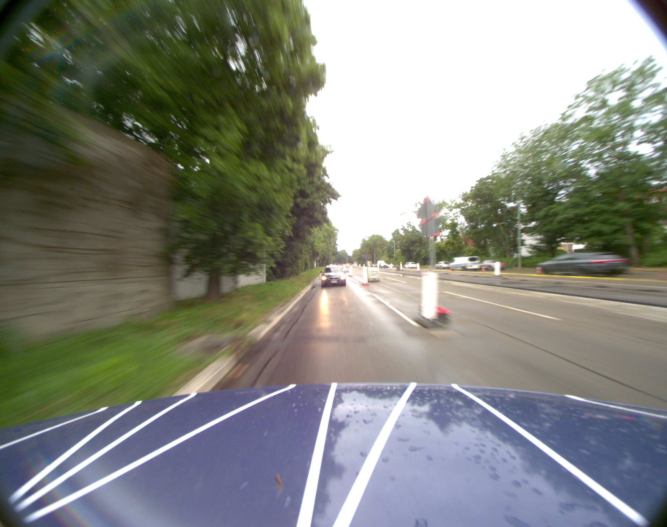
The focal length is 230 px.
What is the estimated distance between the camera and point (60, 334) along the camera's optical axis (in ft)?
13.1

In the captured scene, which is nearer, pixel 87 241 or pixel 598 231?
pixel 87 241

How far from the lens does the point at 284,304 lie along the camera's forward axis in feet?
29.9

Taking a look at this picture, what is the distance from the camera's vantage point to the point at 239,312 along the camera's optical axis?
273 inches

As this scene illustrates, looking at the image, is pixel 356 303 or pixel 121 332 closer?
pixel 121 332

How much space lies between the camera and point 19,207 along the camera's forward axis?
364 cm

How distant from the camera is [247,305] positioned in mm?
7981

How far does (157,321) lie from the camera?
5672 millimetres

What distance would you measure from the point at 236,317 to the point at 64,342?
9.59ft

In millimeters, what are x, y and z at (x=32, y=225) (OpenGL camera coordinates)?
(-4817, 644, -3725)

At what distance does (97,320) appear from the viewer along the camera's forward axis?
4427 mm

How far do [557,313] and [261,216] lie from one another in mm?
9181

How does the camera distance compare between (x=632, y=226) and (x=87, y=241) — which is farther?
(x=632, y=226)

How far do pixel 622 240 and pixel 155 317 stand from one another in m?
32.2

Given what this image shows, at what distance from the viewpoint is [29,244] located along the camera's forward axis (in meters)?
3.72

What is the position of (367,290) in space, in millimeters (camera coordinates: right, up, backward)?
(2017, -1518, -14449)

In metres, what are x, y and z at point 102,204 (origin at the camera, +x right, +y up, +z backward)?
(-4.50, 1.19, -4.54)

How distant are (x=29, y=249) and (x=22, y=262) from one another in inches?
8.8

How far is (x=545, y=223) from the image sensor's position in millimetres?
26259

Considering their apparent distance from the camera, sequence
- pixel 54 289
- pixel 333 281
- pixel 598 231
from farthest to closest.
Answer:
pixel 598 231 > pixel 333 281 > pixel 54 289

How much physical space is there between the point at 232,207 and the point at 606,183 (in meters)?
36.2

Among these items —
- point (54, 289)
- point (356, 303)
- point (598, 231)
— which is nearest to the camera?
point (54, 289)

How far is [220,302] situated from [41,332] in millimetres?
4604
